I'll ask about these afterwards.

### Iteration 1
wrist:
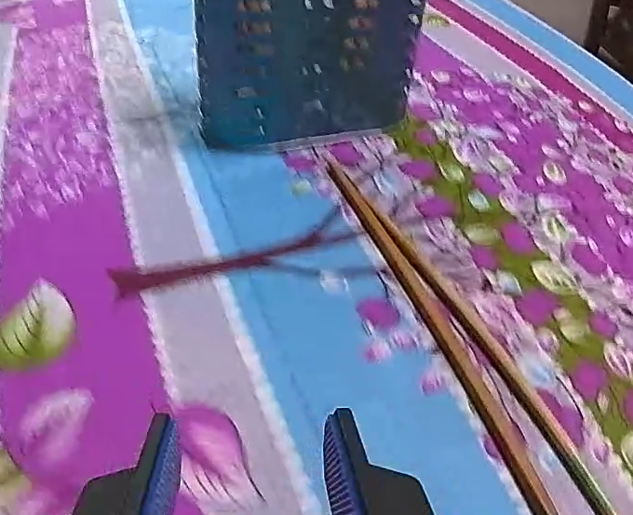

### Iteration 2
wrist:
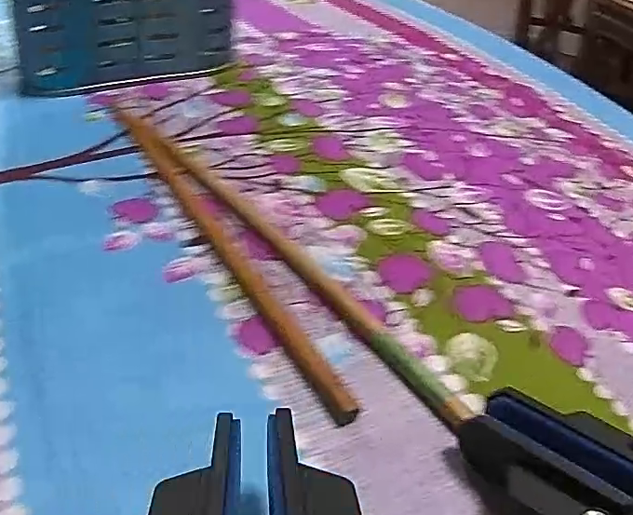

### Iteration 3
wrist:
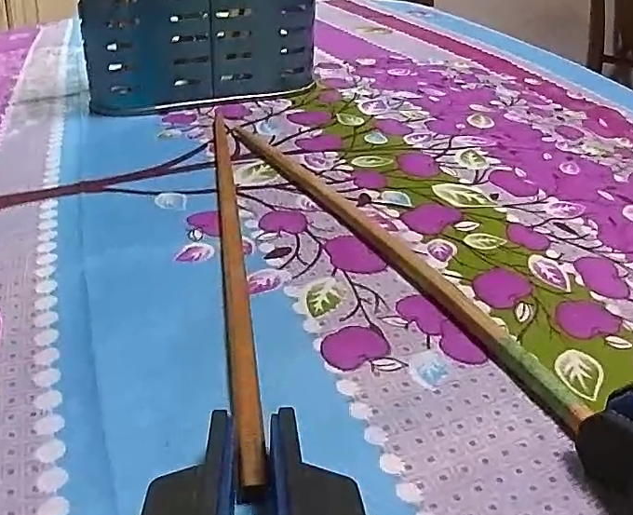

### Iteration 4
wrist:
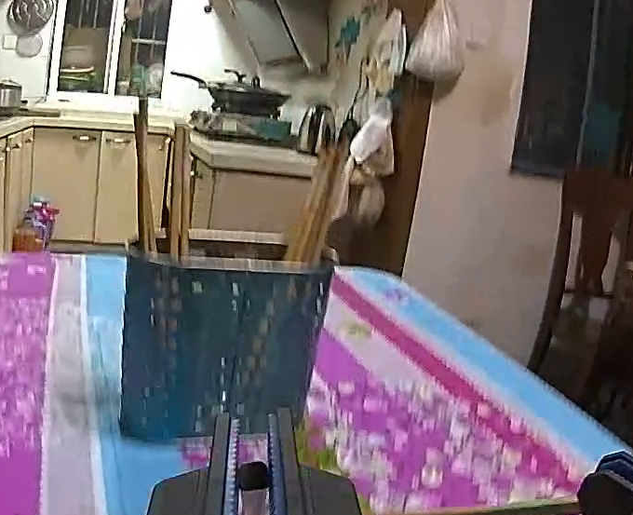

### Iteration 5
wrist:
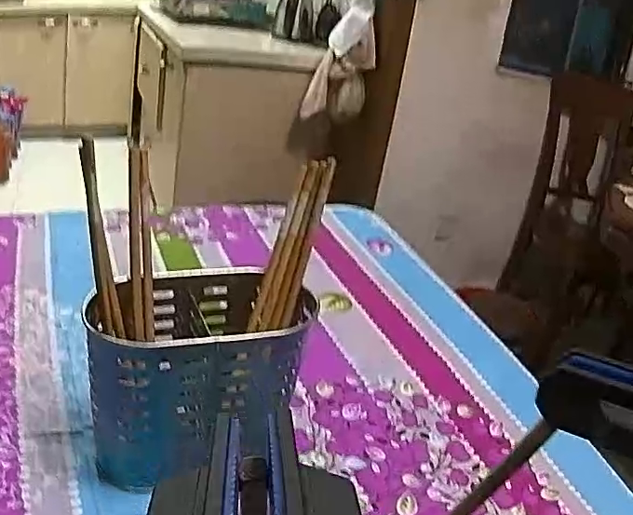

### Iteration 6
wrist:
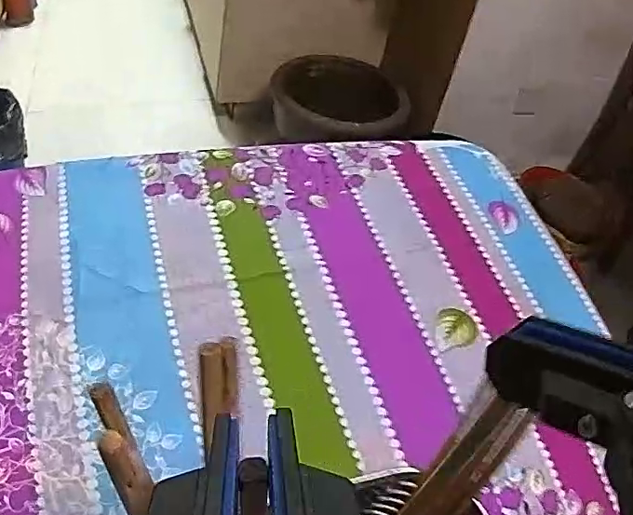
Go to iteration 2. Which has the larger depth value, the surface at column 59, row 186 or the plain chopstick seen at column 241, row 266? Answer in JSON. {"estimate": "surface at column 59, row 186"}
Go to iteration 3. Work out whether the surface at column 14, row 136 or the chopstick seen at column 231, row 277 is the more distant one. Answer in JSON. {"estimate": "surface at column 14, row 136"}
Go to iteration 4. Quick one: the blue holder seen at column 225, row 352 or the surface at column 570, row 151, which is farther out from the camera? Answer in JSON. {"estimate": "surface at column 570, row 151"}
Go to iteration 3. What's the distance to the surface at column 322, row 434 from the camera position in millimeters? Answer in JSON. {"estimate_mm": 136}
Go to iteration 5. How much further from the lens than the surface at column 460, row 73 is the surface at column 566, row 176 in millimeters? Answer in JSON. {"estimate_mm": 323}
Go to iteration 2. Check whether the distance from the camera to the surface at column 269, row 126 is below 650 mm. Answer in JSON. {"estimate": true}
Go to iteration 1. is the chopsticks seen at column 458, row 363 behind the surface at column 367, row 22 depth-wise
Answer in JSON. {"estimate": false}
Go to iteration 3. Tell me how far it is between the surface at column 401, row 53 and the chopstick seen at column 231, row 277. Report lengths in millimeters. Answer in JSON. {"estimate_mm": 363}
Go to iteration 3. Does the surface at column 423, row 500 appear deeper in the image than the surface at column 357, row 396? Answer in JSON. {"estimate": false}
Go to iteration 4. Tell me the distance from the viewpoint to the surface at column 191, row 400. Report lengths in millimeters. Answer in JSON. {"estimate_mm": 391}
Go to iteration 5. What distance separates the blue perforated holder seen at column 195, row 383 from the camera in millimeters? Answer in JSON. {"estimate_mm": 345}
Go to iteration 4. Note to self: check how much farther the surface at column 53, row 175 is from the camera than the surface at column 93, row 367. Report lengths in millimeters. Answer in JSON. {"estimate_mm": 2502}
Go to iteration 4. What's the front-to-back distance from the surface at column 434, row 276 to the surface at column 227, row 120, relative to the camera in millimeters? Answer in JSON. {"estimate_mm": 482}
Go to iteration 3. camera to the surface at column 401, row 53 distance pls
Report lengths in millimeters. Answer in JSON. {"estimate_mm": 479}
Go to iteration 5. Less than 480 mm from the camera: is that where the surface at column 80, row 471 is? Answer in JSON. {"estimate": true}
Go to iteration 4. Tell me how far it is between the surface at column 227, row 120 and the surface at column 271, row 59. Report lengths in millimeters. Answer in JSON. {"estimate_mm": 660}
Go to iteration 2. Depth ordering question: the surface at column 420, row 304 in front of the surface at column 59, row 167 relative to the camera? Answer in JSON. {"estimate": true}
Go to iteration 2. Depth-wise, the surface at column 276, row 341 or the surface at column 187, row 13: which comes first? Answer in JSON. {"estimate": "surface at column 276, row 341"}
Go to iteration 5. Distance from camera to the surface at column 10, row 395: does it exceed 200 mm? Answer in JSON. {"estimate": true}
